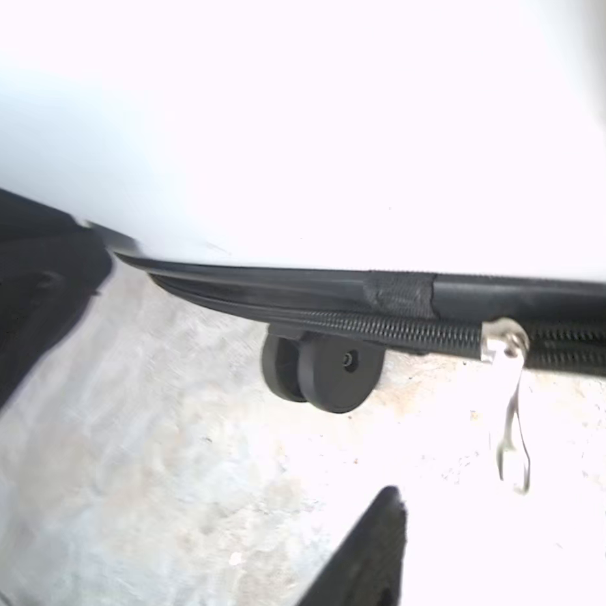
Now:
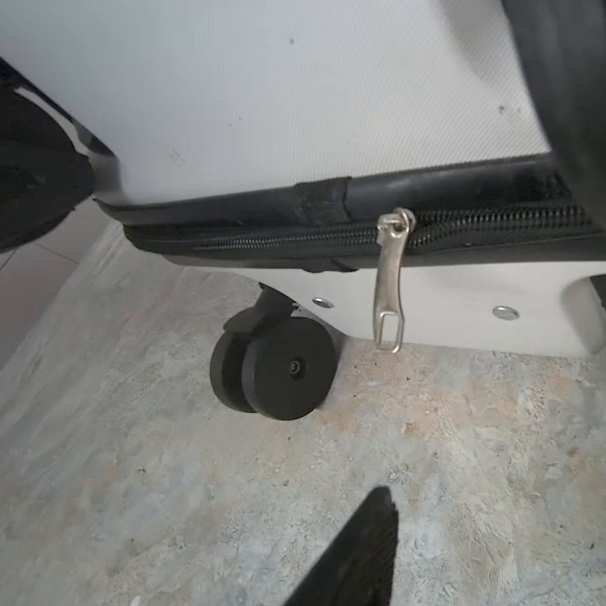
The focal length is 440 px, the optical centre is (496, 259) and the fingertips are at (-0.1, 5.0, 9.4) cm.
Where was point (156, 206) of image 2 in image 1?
[187, 265]
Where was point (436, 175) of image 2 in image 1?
[554, 290]
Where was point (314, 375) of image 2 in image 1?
[367, 364]
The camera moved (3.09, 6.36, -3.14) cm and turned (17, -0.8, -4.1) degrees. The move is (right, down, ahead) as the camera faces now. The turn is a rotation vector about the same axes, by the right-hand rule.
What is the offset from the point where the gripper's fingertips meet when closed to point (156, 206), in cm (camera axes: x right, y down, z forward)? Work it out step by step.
In image 1: (187, 265)
Lens distortion: small
With the camera's turn undone = (187, 265) rotated by (-17, 0.8, 4.1) degrees = (179, 376)
Parallax in y = 376 - 206 = 170 px
Pixels from centre = 376 - 259 = 117 px
Depth = (focal length × move down - pixels from centre × move ahead) / parallax = (440 × 6.36 - 117 × (-3.14)) / 170 = (2798.4 - (-367.38)) / 170 = 3165.78 / 170 = 18.6 cm
Right of the camera = (x - centre x) × depth / focal length = (156 - 496) × 18.6 / 440 = -14.4 cm
Down from the camera = (y - centre y) × depth / focal length = (206 - 259) × 18.6 / 440 = -2.2 cm
From the fingertips = (right, down, depth) - fingertips = (-14.4, -2.2, 18.6) - (-0.1, 5.0, 9.4) = (-14.3, -7.2, 9.2) cm
Between the fingers? no
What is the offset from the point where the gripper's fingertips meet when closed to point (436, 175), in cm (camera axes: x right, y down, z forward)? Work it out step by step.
In image 1: (554, 290)
Lens distortion: small
With the camera's turn undone = (554, 290) rotated by (-17, 0.8, 4.1) degrees = (557, 433)
Parallax in y = 433 - 175 = 258 px
Pixels from centre = 433 - 259 = 174 px
Depth = (focal length × move down - pixels from centre × move ahead) / parallax = (440 × 6.36 - 174 × (-3.14)) / 258 = (2798.4 - (-546.36)) / 258 = 3344.76 / 258 = 13.0 cm
Right of the camera ≈ -1.8 cm
Down from the camera ≈ -2.3 cm
From the fingertips = (right, down, depth) - fingertips = (-1.8, -2.3, 13.0) - (-0.1, 5.0, 9.4) = (-1.7, -7.3, 3.6) cm
Between the fingers? no
